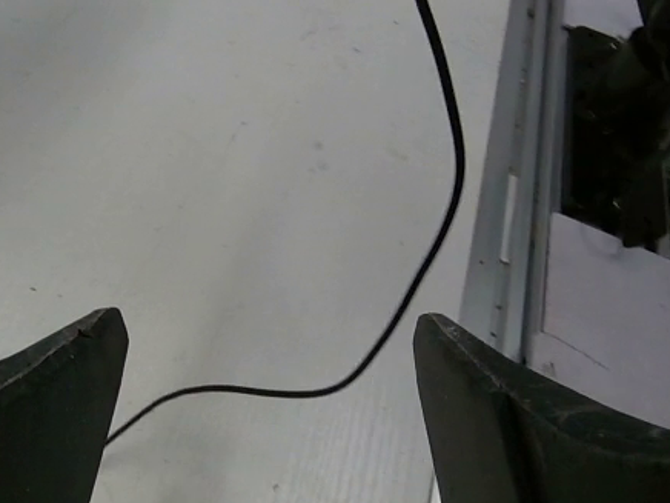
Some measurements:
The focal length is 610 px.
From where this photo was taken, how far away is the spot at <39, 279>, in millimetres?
284
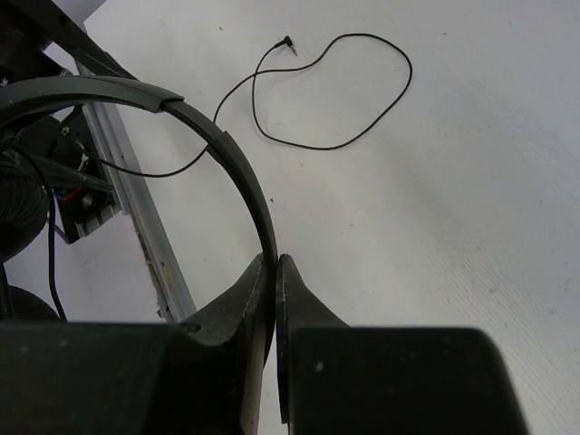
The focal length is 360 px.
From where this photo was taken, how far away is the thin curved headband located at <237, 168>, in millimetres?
115
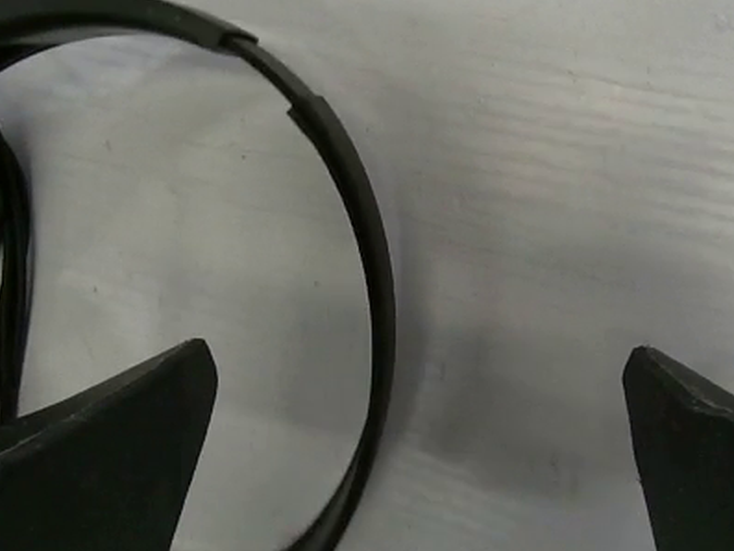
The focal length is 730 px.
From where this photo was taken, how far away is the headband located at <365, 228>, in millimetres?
175
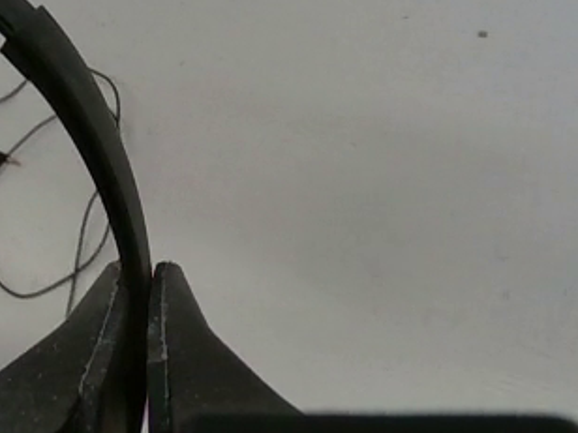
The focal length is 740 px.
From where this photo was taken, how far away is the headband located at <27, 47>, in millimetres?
104
